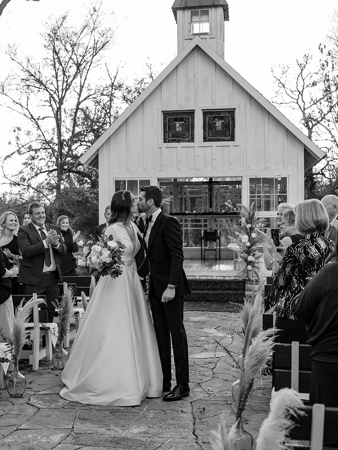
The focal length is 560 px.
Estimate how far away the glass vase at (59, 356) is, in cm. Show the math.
Edges: (63, 344), (52, 368)
Actual span: about 35.0 cm
Span in pixels = sqrt((63 - 52)^2 + (368 - 344)^2) = 26 px
Distance from the camera = focal length * actual span / span in pixels = 560 * 35.0 / 26 = 753.8 cm
